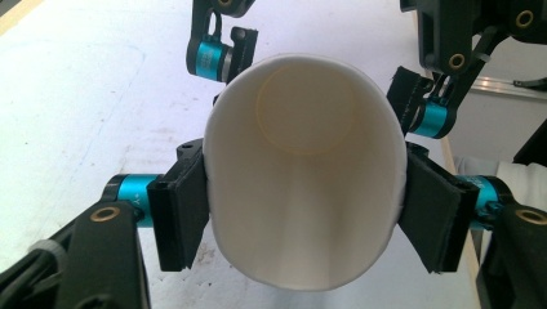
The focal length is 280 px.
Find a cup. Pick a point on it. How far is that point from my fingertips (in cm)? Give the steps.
Where the fingertips would meet: pixel (297, 172), depth ≈ 11.4 cm
Cup: pixel (305, 149), depth ≈ 14.1 cm
Forward = object depth − fingertip depth = 14.1 − 11.4 = 2.7 cm
Right of the fingertips ≈ 0.6 cm
Down from the fingertips ≈ -1.0 cm
Distance = √(forward² + right² + down²) = √(2.7² + 0.6² + (-1.0)²) = 2.9 cm
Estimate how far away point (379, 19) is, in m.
0.339
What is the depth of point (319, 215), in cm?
11.0
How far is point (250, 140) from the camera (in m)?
0.118
